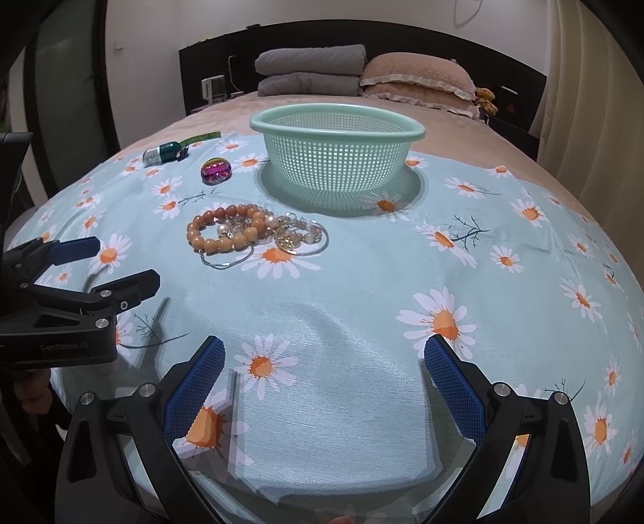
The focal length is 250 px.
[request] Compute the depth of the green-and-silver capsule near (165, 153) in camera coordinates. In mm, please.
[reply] 371 millimeters or so.
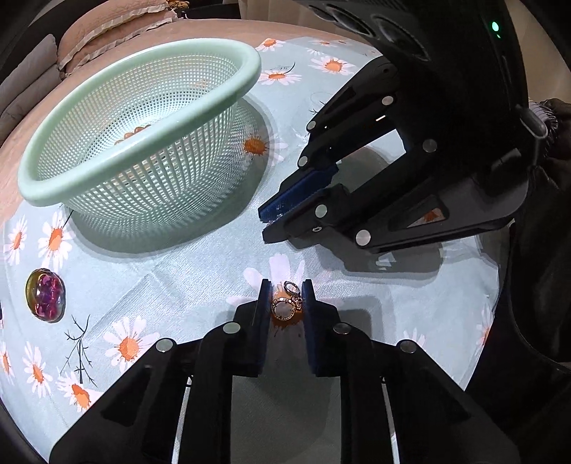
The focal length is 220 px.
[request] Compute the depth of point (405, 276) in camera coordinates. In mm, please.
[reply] 128 millimeters or so.
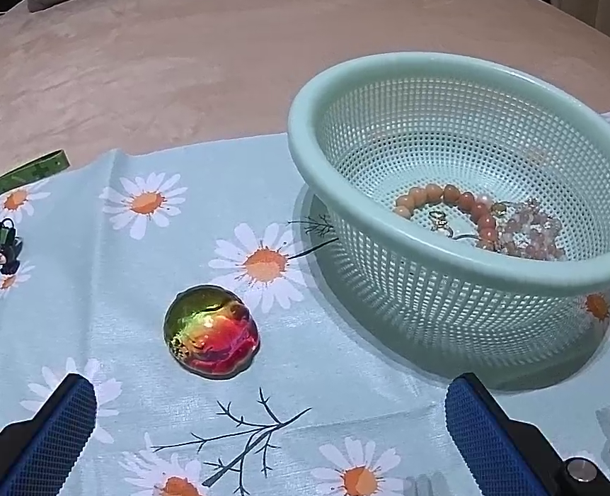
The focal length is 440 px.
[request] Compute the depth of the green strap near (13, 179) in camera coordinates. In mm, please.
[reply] 298 millimeters or so.
